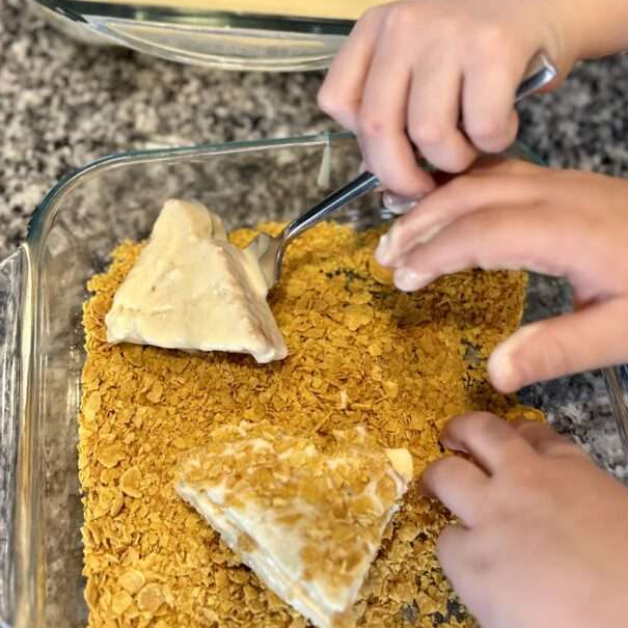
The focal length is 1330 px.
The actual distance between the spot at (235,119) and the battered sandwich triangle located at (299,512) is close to 20.9 cm.
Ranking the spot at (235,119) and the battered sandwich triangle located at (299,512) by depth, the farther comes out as the spot at (235,119).
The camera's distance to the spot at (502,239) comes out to 46.1 cm.
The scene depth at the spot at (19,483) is 48.7 cm.
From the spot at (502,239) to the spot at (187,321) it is 12.4 cm.
